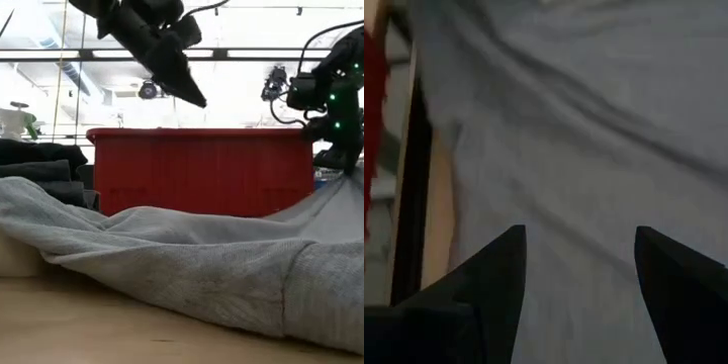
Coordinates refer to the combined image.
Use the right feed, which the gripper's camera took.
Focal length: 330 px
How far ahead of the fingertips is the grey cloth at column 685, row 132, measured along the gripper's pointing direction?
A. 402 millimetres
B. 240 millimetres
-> B
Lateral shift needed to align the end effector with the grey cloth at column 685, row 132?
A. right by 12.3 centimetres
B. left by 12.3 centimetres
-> A
